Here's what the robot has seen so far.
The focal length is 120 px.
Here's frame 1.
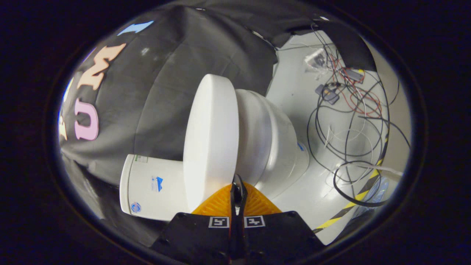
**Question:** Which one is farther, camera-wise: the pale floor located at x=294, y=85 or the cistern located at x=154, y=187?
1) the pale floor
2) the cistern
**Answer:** 1

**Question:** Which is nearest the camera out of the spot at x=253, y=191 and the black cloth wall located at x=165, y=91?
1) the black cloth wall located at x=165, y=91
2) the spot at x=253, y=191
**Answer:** 2

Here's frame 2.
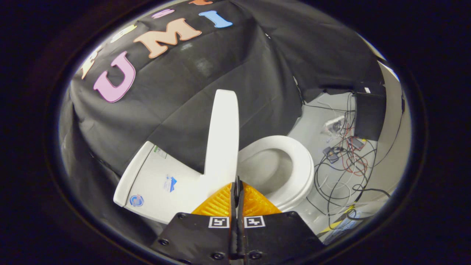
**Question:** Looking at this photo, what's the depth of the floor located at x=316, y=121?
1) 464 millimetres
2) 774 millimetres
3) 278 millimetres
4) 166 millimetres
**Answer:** 2

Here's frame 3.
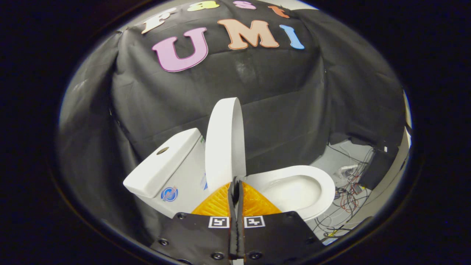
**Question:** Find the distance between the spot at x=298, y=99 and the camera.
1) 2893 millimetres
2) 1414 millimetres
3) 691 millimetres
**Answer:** 3

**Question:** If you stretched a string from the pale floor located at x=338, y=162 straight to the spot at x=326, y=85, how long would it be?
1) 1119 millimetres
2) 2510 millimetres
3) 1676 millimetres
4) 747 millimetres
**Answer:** 4

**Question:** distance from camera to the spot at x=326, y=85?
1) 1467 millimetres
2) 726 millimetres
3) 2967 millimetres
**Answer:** 2

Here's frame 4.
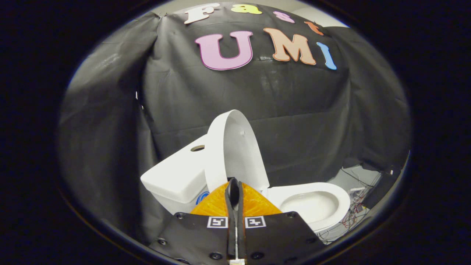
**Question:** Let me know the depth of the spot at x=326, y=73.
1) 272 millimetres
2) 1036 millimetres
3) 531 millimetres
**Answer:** 3

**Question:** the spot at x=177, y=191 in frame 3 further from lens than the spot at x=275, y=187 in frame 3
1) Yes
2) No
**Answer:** 2

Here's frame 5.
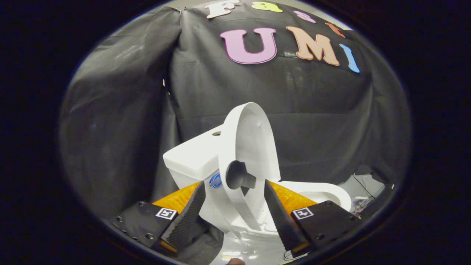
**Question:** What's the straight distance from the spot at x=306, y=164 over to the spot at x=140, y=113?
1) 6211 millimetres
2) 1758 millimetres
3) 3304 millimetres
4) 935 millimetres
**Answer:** 4

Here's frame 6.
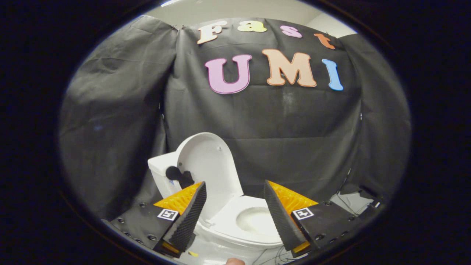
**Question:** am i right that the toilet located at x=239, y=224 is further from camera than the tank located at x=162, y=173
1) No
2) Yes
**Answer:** 2

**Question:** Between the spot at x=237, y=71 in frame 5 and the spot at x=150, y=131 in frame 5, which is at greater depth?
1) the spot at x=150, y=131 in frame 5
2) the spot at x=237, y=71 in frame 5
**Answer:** 2

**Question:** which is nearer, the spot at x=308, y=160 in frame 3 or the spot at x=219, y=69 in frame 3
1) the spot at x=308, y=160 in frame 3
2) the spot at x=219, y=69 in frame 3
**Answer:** 2

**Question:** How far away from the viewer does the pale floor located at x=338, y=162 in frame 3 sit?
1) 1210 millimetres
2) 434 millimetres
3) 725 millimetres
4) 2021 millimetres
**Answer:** 3

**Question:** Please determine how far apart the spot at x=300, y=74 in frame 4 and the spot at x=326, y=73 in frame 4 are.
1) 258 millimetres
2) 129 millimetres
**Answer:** 1

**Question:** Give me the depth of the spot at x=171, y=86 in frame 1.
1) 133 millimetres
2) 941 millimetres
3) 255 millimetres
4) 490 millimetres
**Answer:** 4

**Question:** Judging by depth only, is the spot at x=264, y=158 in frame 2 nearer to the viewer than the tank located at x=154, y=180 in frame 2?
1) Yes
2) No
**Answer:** 2

